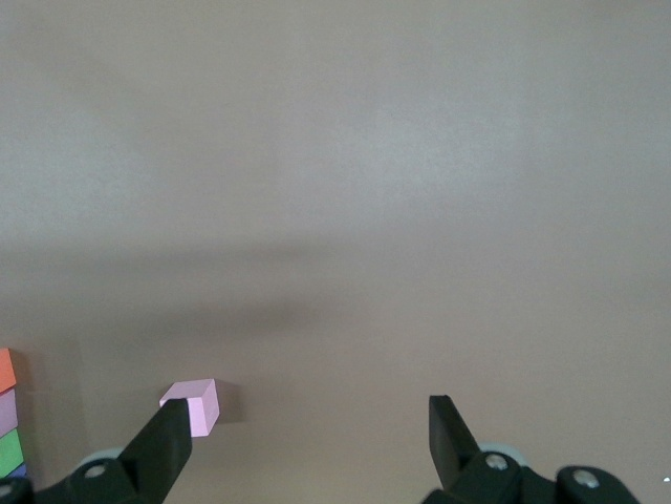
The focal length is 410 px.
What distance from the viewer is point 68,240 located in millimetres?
597

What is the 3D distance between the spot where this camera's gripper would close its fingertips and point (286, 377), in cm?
48.4

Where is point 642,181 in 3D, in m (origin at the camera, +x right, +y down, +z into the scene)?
(0.430, -0.103, 0.568)

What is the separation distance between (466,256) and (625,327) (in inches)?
10.49

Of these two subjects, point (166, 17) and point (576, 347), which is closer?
point (166, 17)

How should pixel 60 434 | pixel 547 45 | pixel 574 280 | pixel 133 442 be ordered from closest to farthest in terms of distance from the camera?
pixel 133 442, pixel 547 45, pixel 574 280, pixel 60 434

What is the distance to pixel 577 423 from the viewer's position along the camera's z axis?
2.058 feet

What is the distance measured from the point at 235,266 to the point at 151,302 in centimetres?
14.2

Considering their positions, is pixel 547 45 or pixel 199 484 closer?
pixel 547 45

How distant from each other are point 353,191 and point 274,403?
349mm

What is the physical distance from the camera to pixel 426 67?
21.64 inches

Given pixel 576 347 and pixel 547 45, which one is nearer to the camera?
pixel 547 45

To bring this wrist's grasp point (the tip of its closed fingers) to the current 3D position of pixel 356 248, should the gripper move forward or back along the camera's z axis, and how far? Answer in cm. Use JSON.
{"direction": "forward", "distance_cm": 42.7}

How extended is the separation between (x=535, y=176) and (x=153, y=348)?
0.62 metres

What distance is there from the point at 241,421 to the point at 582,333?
54.1 cm

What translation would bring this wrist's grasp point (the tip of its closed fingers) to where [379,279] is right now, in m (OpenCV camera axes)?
(0.071, -0.021, 0.434)

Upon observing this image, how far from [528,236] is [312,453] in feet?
1.54

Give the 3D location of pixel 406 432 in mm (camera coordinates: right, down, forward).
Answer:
(107, 280, 635)

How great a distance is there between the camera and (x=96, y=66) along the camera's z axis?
1.827 feet

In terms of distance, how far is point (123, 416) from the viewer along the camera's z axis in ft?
2.10

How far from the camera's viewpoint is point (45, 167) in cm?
58.0

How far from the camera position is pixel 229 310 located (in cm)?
61.0

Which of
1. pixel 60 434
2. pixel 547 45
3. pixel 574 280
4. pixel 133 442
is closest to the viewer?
pixel 133 442

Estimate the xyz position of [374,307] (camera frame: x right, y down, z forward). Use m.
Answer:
(0.054, 0.079, 0.604)

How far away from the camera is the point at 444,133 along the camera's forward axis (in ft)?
1.85

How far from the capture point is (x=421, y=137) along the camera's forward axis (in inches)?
22.23

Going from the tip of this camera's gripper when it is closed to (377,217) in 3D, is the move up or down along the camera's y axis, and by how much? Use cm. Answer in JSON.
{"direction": "up", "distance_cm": 11.1}
